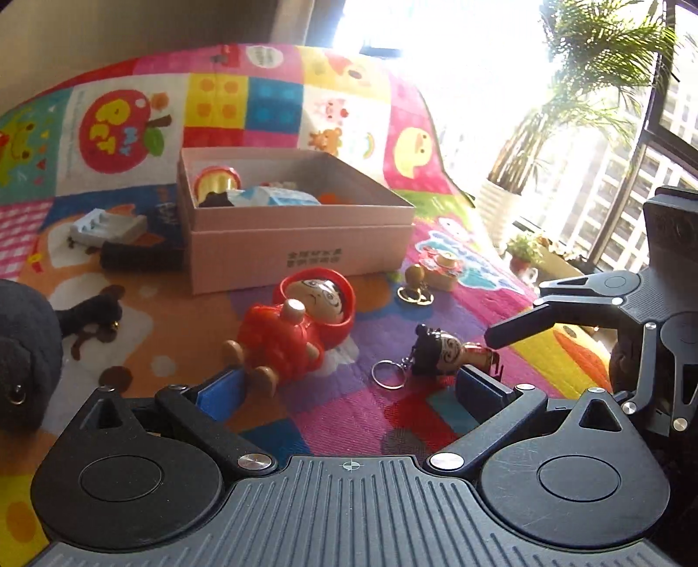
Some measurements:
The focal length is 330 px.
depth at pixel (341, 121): 555 millimeters.
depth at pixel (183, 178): 263 millimeters.
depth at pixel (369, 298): 279 millimeters.
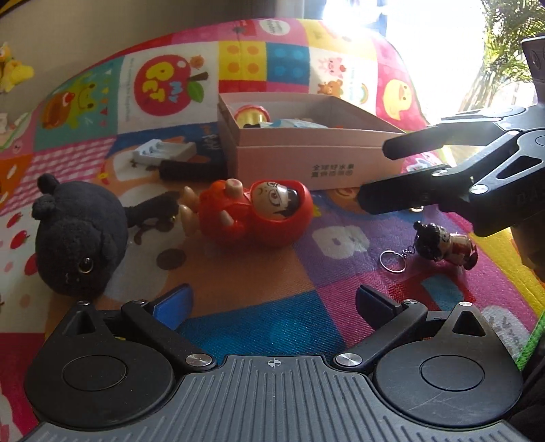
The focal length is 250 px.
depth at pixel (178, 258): 182 millimeters.
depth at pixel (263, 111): 337 millimeters.
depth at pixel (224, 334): 138 millimeters.
